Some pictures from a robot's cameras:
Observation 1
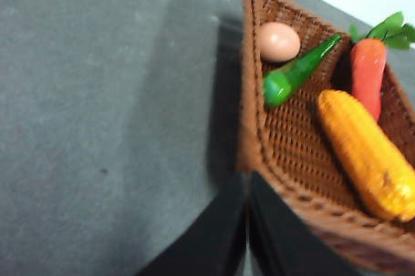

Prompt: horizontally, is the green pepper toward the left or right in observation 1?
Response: right

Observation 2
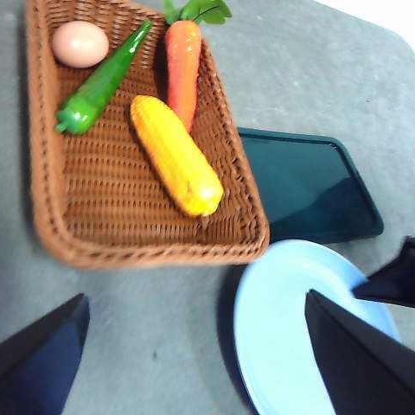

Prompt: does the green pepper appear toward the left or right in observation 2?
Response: left

